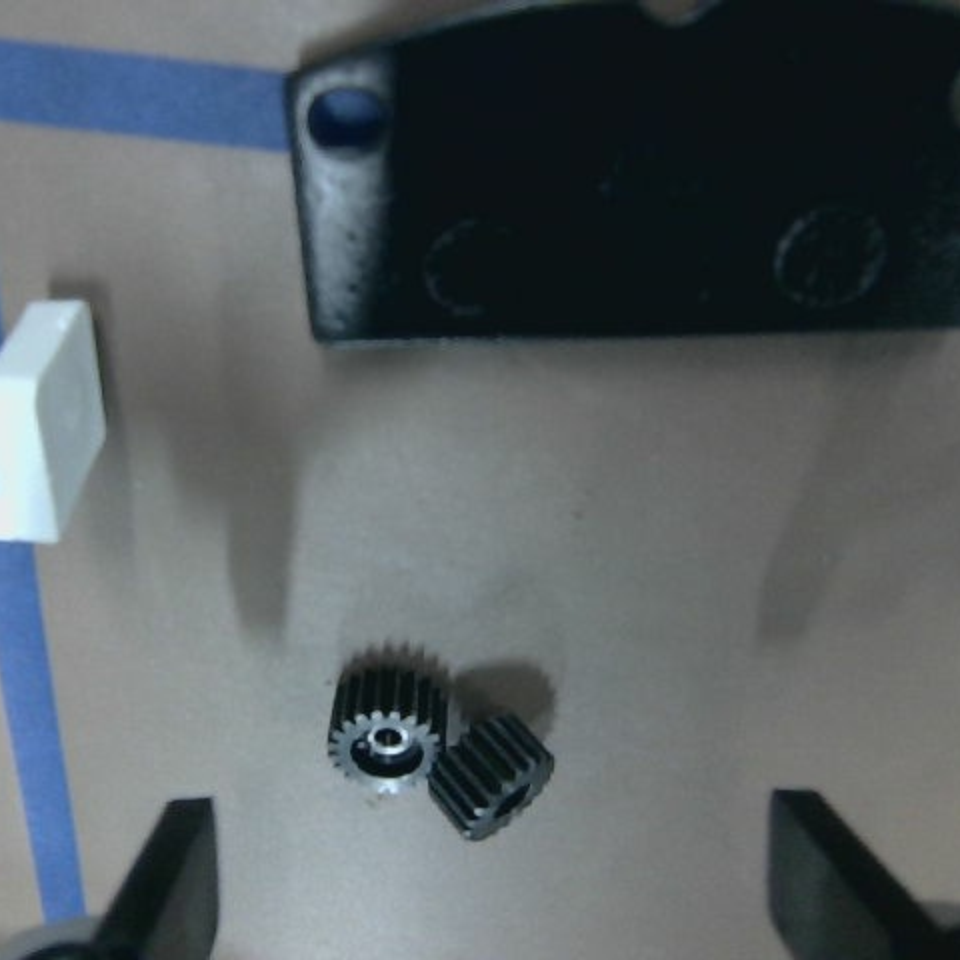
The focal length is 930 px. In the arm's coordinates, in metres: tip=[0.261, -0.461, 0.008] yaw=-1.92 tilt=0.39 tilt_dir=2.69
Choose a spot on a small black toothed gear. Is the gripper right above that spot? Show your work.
Small black toothed gear: at (393, 739)
Spot straight below the gripper: (486, 803)
Offset right in the picture: about -0.017 m
Offset up in the picture: about 0.006 m
Picture right, in the arm's axes = (cos(yaw), sin(yaw)) = (cos(-1.92), sin(-1.92)) = (-0.342, -0.940)
Picture up, in the arm's axes = (-sin(yaw), cos(yaw)) = (0.940, -0.342)
Move = offset right * picture right + offset up * picture up = -0.017 * (-0.342, -0.940) + 0.006 * (0.940, -0.342) = (0.011, 0.014) m
Target = tip + move = (0.261, -0.461) + (0.011, 0.014) = (0.272, -0.447) m
Length of the move = sqrt(0.011^2 + 0.014^2) = 0.018 m
Lined up (within 0.02 m)? 0.018 < 0.02, so yes
